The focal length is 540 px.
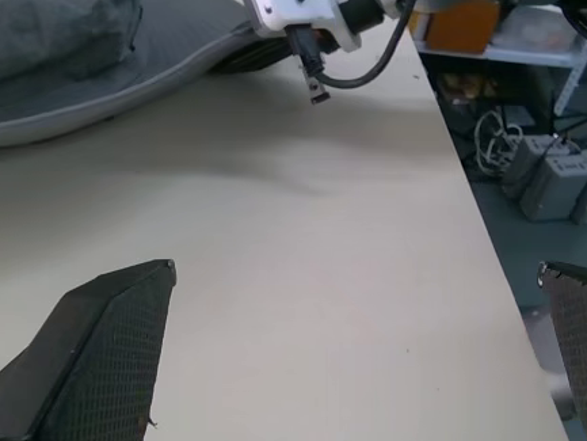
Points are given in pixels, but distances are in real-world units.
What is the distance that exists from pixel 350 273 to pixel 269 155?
114mm

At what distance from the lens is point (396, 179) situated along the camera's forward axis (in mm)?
373

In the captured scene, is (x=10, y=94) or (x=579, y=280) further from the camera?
(x=10, y=94)

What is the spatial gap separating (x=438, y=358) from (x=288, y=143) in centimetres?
19.0

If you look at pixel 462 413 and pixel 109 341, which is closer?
pixel 109 341

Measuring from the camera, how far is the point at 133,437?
79mm

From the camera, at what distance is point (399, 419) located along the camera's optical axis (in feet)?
0.81

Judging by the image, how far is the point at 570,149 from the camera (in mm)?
1530

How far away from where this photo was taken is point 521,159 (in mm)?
1554

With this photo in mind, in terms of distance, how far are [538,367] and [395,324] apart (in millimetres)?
77

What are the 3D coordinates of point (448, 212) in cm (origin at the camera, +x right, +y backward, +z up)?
(10.3, -35.3, 0.5)

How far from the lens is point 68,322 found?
0.236 ft

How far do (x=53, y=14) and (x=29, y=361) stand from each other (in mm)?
324

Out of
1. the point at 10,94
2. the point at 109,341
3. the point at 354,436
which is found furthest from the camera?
the point at 10,94

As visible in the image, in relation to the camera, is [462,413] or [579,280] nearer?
[579,280]

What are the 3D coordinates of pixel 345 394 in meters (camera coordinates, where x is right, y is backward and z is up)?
(0.025, -0.256, -0.084)

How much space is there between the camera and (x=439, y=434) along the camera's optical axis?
244 mm

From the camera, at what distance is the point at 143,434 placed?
8.4 centimetres

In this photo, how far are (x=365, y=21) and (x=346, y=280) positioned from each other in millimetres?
182

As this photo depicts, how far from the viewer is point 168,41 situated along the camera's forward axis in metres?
0.45

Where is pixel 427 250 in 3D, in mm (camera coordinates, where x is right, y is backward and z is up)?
(83, -328, -19)

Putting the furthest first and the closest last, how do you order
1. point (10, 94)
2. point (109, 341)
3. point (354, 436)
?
1. point (10, 94)
2. point (354, 436)
3. point (109, 341)
